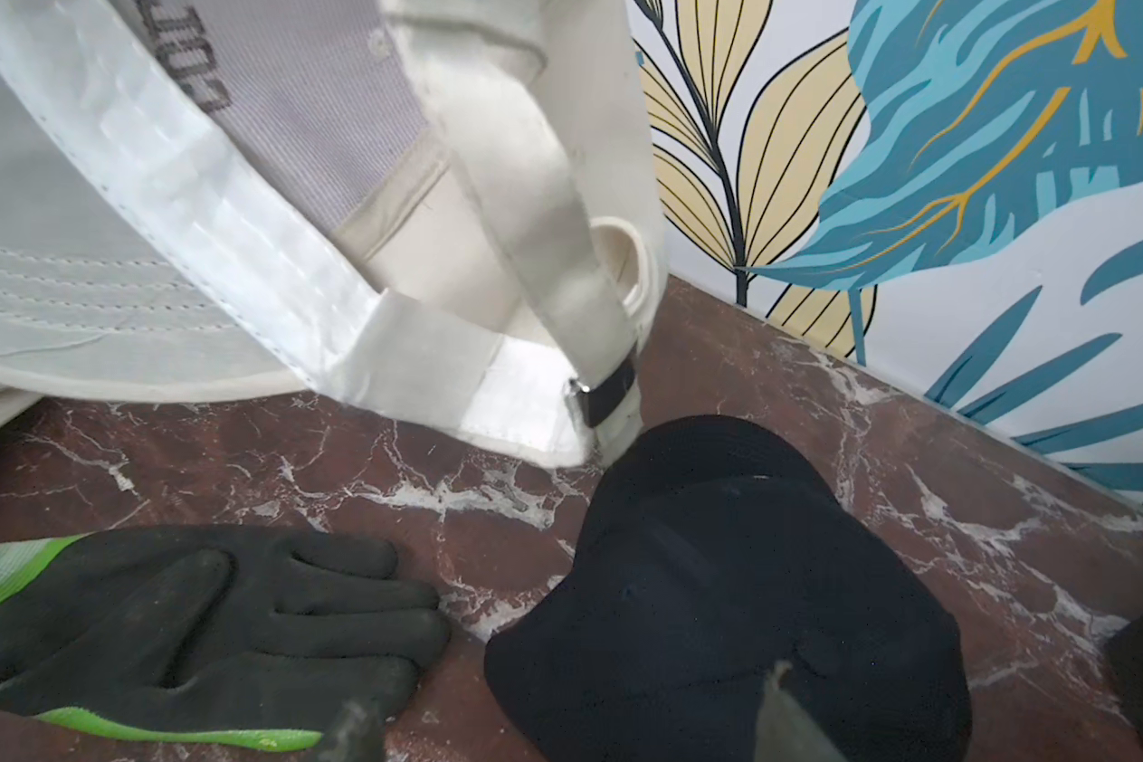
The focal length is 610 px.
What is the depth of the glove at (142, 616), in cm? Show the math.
Physical span: about 9.4 cm
Edges: (133, 740), (150, 527)
Apparent span = sqrt((150 - 133)^2 + (740 - 527)^2) = 214 px
Depth = focal length * physical span / apparent span = 610 * 9.4 / 214 = 26.8 cm
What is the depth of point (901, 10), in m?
0.400
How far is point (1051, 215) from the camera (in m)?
0.406
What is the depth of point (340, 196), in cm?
15.5
